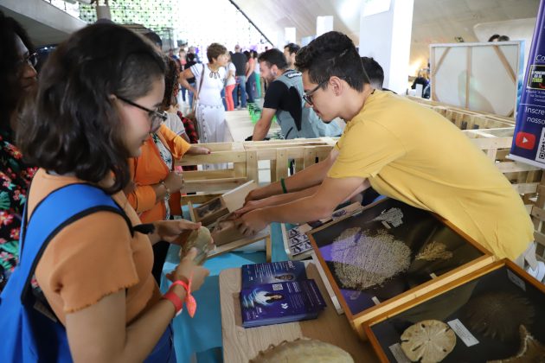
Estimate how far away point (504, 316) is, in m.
0.751
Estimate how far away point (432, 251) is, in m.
0.963
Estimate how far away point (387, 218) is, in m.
1.168
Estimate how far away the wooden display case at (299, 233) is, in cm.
159.5
